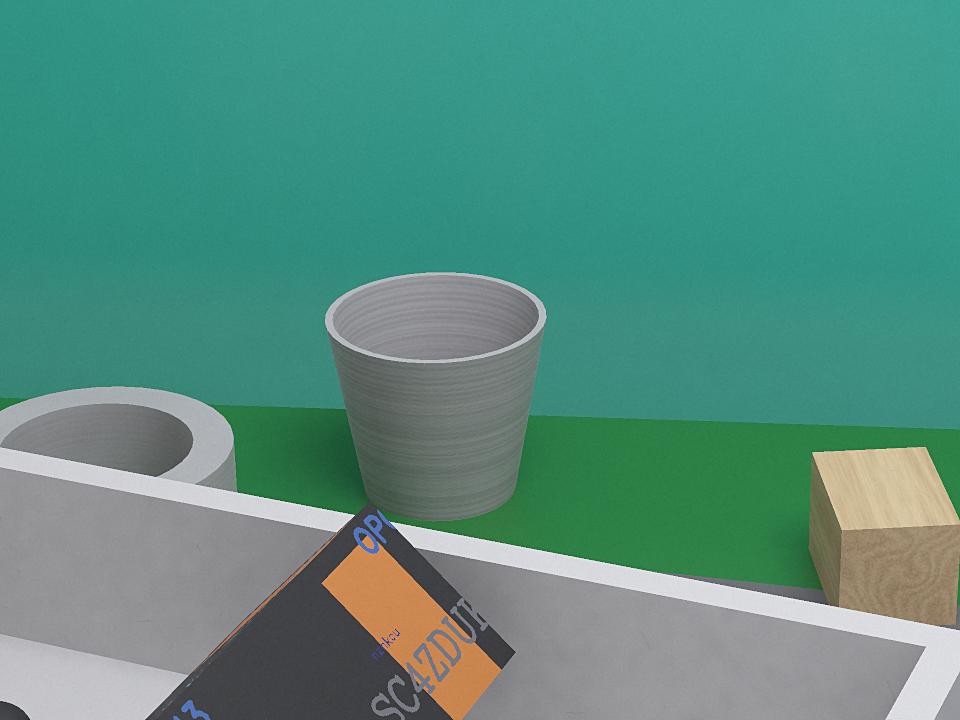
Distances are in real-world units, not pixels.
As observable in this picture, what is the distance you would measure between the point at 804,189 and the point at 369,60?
0.20 meters

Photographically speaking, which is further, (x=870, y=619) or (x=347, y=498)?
(x=347, y=498)

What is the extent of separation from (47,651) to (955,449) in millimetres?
395

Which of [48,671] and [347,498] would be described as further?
[347,498]

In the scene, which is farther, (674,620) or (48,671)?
(48,671)

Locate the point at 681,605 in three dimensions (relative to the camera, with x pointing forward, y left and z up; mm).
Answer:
(958, -67, -81)

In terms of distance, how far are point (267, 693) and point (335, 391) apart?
0.51 meters

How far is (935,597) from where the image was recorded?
1080 mm

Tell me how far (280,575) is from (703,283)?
1.216 feet

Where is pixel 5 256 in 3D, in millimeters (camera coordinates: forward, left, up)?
(1364, 224, 49)

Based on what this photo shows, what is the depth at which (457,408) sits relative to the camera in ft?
3.73

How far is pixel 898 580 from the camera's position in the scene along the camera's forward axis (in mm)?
1076

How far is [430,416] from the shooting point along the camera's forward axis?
44.82 inches

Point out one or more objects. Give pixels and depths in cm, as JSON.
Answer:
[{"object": "block", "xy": [885, 534], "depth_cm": 106.7}]

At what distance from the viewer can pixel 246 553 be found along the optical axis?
1023 millimetres

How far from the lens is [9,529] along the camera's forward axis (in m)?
1.06

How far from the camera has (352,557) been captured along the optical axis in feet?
3.07

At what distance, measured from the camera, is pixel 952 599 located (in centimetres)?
108.1
